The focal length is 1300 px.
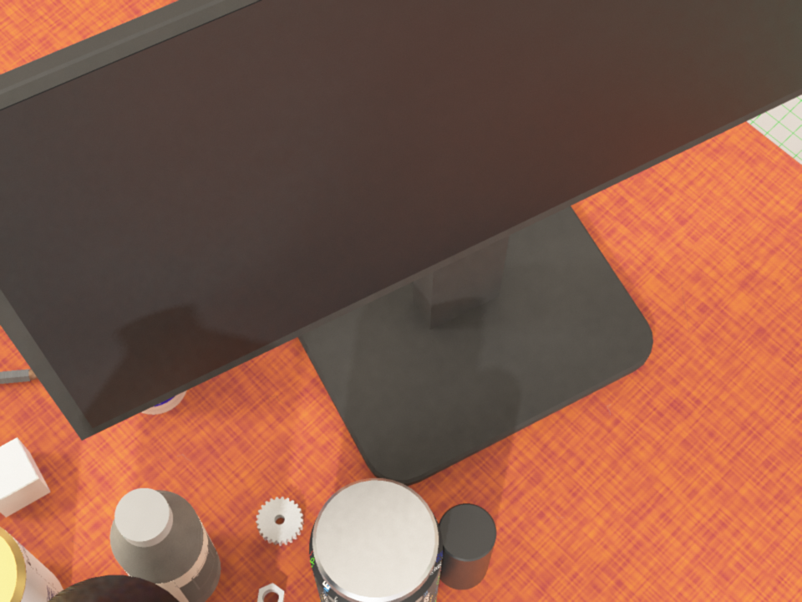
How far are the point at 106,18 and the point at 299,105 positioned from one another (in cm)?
51.6

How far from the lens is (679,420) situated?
34.83 inches

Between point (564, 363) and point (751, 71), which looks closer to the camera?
point (751, 71)

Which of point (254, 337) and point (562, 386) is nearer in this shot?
point (254, 337)

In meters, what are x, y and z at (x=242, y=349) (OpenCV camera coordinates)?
(-0.091, 0.028, 0.747)

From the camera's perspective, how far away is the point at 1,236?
0.533 m

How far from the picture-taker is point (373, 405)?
878mm

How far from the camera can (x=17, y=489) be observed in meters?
0.831

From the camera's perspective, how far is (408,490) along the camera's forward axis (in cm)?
72.5

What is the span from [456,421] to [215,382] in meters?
0.169

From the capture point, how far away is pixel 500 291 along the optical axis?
0.913 m

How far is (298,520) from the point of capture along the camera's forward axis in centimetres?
84.7

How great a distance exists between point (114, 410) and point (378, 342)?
0.223 meters

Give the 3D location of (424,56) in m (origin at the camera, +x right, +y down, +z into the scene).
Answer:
(0.011, -0.108, 0.576)

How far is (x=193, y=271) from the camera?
2.097ft

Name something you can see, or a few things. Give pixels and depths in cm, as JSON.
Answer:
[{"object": "gear", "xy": [283, 529], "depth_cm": 84.5}, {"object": "cylinder", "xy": [466, 545], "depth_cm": 76.6}]

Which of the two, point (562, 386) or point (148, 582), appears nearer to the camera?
point (148, 582)

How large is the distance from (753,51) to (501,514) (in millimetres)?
334
